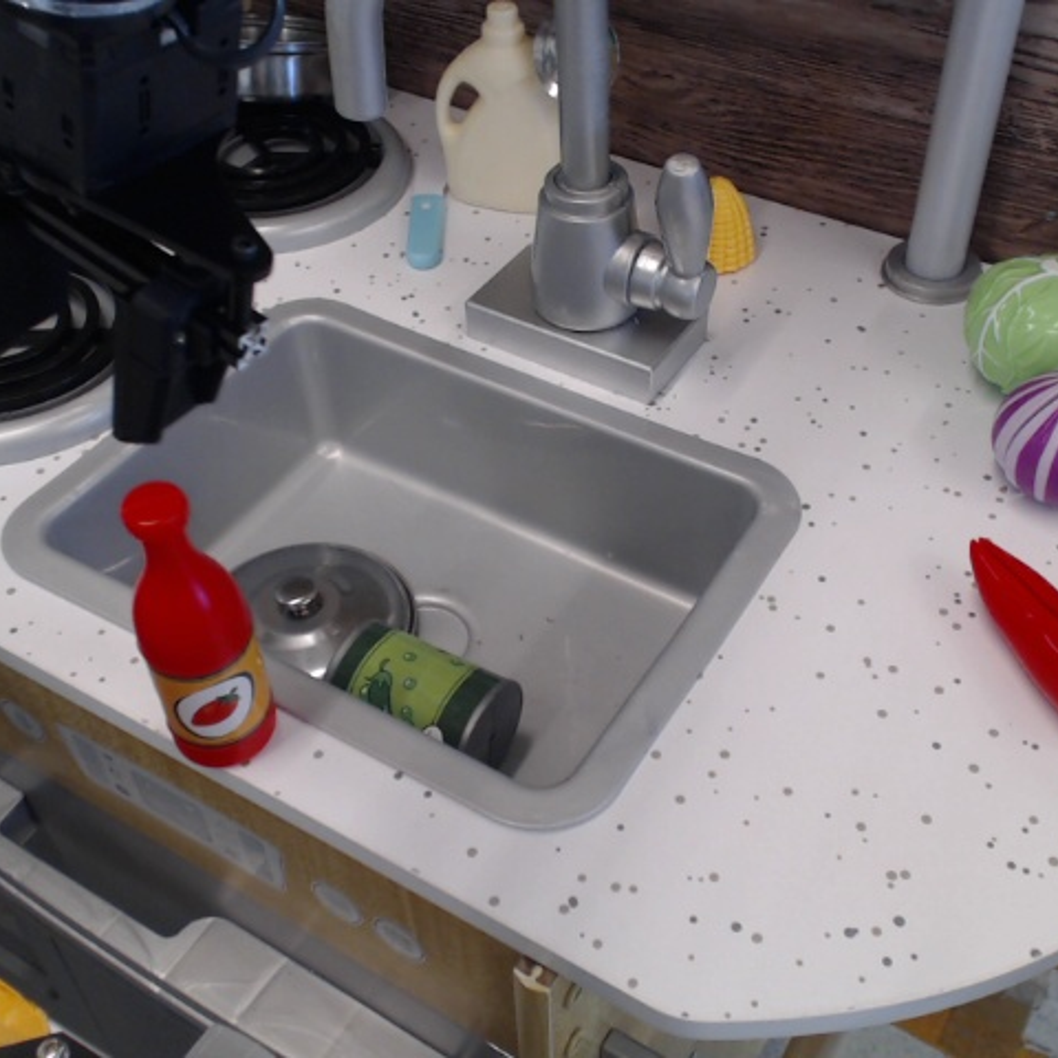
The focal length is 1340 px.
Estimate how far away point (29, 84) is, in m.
0.27
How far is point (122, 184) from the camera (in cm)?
29.0
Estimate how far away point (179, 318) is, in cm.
29.4
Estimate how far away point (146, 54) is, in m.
0.27
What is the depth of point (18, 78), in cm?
27.3
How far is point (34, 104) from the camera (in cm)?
27.5
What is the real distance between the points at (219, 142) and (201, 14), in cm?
3.5
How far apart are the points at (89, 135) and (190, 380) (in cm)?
7.3
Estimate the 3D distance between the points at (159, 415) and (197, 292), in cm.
3.8
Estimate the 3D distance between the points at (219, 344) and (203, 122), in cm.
5.1
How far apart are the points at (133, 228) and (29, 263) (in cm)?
7.2
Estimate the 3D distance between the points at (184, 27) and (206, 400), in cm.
9.6
